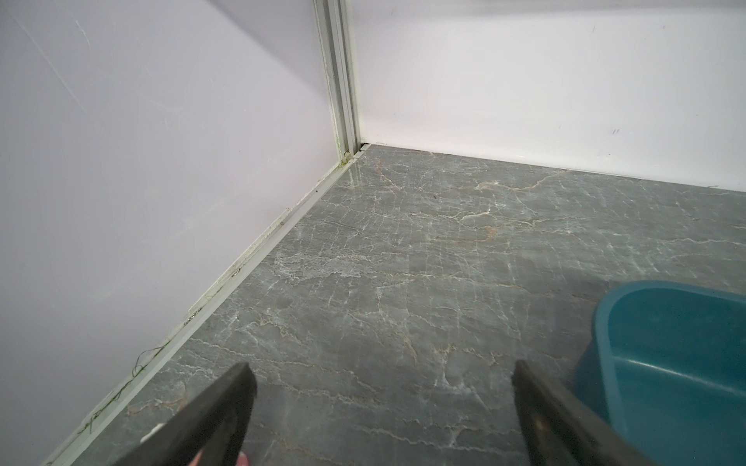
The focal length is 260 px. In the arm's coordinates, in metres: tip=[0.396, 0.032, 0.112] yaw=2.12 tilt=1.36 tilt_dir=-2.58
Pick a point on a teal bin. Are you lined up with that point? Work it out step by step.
Teal bin: at (665, 363)
Where the gripper would land if lowered vertically: (386, 461)
Gap right in the image: about 0.184 m
Gap up in the image: about 0.039 m
Image right, in the arm's axes = (cos(yaw), sin(yaw)) = (cos(2.12), sin(2.12)) = (-0.522, 0.853)
Image up, in the arm's axes = (-sin(yaw), cos(yaw)) = (-0.853, -0.522)
Move = gap right * image right + gap up * image up = 0.184 * (-0.522, 0.853) + 0.039 * (-0.853, -0.522) = (-0.129, 0.137) m
New position = tip + move = (0.396, 0.032) + (-0.129, 0.137) = (0.267, 0.169) m
Distance to move = sqrt((-0.129)^2 + 0.137^2) = 0.188 m
Lined up (within 0.02 m)? 0.188 >= 0.02, so no
